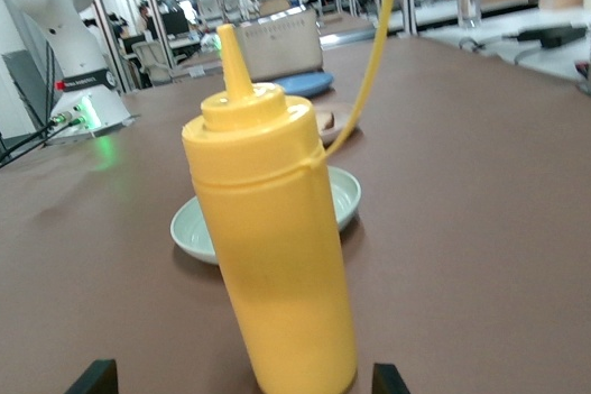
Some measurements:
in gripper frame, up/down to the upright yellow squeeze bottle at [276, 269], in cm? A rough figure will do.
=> 3 centimeters up
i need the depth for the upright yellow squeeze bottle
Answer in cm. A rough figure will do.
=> approximately 20 centimeters
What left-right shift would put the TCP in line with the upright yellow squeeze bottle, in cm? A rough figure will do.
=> 1 centimeter to the right
